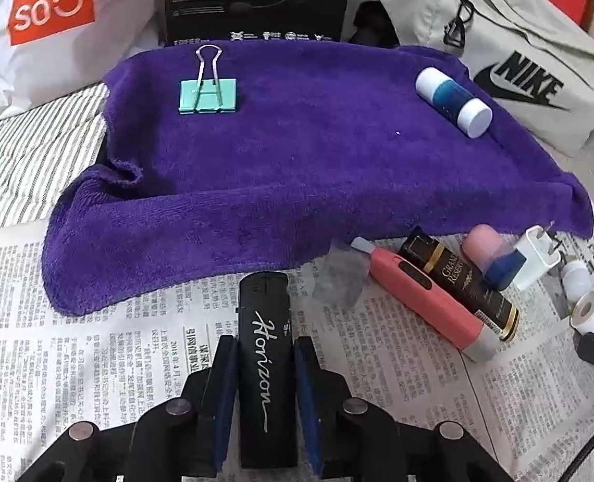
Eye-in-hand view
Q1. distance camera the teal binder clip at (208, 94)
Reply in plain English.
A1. The teal binder clip at (208, 94) lies at roughly 215mm from the camera.

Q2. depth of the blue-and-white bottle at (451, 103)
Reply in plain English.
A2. In camera coordinates, the blue-and-white bottle at (451, 103) has a depth of 248mm.

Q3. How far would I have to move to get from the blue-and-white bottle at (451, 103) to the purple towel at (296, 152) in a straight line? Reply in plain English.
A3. Measured in 3D, the distance from the blue-and-white bottle at (451, 103) to the purple towel at (296, 152) is 166mm.

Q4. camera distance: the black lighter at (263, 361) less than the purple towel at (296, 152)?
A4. Yes

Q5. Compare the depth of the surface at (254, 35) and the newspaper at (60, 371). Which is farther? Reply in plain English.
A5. Given the surface at (254, 35) and the newspaper at (60, 371), the farther one from the lens is the surface at (254, 35).

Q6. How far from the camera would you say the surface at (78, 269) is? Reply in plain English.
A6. The estimated depth of the surface at (78, 269) from the camera is 113mm.

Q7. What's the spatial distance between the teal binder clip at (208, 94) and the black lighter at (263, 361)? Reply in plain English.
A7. In the real scene, the teal binder clip at (208, 94) and the black lighter at (263, 361) are separated by 194mm, point to point.

